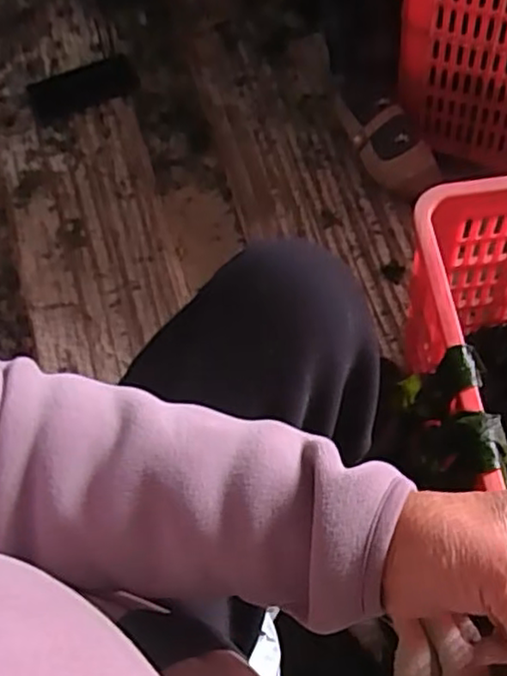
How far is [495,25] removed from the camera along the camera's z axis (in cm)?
87.9

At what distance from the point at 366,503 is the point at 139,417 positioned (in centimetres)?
10.3

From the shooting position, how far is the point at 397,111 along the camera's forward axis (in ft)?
3.25

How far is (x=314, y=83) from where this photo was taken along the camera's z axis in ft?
3.61

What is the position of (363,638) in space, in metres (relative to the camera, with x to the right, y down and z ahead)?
(0.102, 0.280, 0.580)

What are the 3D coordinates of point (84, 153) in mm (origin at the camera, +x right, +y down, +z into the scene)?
(-231, -252, 1091)

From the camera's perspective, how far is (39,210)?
3.425 ft

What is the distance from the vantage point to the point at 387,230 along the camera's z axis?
989 millimetres

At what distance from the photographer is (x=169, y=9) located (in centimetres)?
127.3

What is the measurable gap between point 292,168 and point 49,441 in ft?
2.74

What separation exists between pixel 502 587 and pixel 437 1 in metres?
0.83

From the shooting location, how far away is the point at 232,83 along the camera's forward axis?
1.13 meters

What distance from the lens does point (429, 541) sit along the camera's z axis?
0.777 feet

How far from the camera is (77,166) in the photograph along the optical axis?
3.562 feet

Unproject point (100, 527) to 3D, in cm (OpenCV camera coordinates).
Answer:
(-5.9, 7.7, 27.2)
